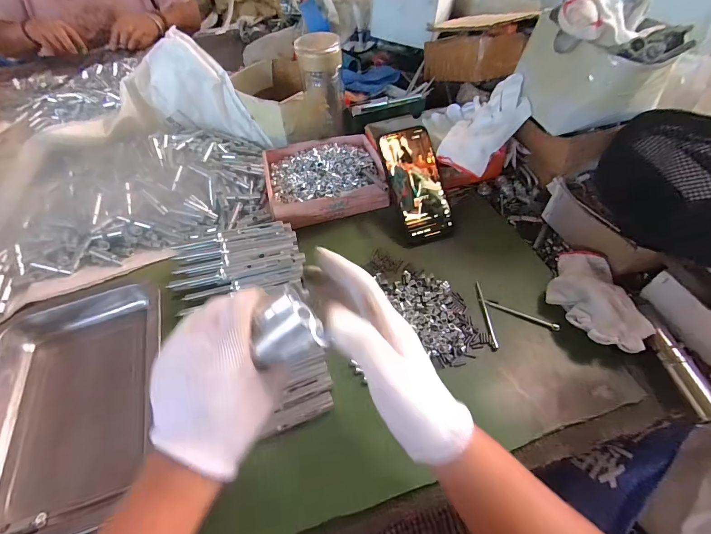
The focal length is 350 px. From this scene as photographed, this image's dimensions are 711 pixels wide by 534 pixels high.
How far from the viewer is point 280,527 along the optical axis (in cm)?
29.5

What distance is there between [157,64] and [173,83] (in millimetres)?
37

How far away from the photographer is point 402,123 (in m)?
0.586

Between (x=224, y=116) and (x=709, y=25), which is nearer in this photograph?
(x=224, y=116)

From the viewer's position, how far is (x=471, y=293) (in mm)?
435

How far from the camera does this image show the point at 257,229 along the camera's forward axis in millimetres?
467

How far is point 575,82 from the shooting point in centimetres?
40.3

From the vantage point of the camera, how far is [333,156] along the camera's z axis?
54.1 centimetres

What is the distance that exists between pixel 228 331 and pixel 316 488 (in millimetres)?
179

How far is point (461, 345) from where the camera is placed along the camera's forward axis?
38.8cm

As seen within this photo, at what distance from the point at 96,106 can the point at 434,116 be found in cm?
69.4

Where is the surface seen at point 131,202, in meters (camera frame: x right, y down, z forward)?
(-0.332, -0.095, 0.517)

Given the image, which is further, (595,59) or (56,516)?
(595,59)

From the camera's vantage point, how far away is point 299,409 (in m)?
0.350

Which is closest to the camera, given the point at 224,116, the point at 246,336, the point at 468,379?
the point at 246,336

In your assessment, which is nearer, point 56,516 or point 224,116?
point 56,516

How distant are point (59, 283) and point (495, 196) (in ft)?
2.100

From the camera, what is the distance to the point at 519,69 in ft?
1.566

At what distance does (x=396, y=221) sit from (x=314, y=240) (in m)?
0.124

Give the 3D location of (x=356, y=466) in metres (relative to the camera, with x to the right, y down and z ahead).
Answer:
(0.001, 0.183, 0.322)

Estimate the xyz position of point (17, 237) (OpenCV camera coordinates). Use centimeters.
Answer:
(-47.8, -4.2, 49.4)

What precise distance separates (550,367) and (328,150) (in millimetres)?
424

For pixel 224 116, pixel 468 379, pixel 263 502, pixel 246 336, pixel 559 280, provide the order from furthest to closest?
pixel 224 116 > pixel 559 280 > pixel 468 379 > pixel 263 502 > pixel 246 336
